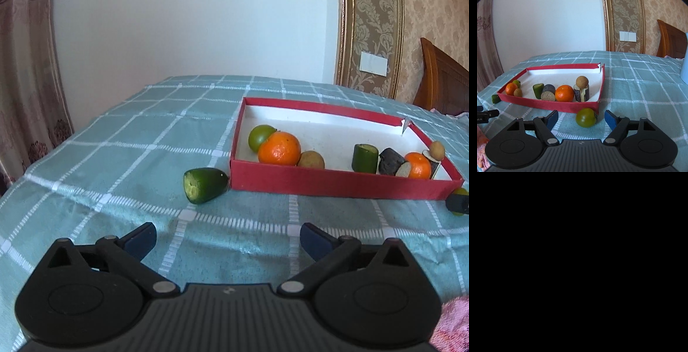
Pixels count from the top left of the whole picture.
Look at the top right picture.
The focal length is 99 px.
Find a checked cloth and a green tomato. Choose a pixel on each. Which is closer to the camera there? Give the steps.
Checked cloth: at (642, 92), depth ≈ 22.7 cm
Green tomato: at (586, 117), depth ≈ 15.1 cm
Compare the depths: 15.1 < 22.7
Closer: green tomato
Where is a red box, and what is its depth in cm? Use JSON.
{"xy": [551, 106], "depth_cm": 19.5}
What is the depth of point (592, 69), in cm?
33.1
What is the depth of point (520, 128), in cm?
6.5
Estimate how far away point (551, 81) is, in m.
0.313
